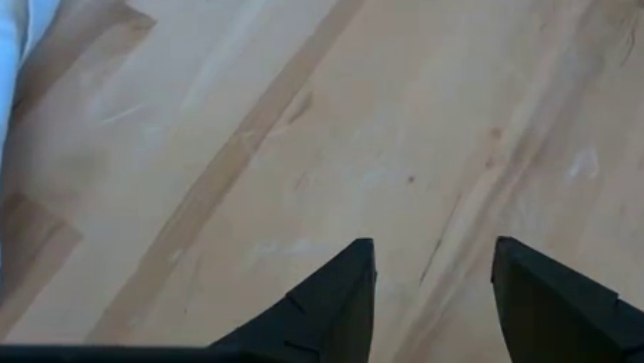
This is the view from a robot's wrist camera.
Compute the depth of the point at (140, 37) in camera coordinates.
In this image, the depth of the point at (140, 37) is roughly 238 millimeters.
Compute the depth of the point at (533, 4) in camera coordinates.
In this image, the depth of the point at (533, 4) is roughly 203 millimeters.
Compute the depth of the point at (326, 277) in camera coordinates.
In this image, the depth of the point at (326, 277) is roughly 83 millimeters.
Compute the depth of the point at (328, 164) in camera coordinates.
In this image, the depth of the point at (328, 164) is roughly 194 millimeters.
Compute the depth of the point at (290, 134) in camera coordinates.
In this image, the depth of the point at (290, 134) is roughly 202 millimeters.
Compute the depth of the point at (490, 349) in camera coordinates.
In this image, the depth of the point at (490, 349) is roughly 156 millimeters.
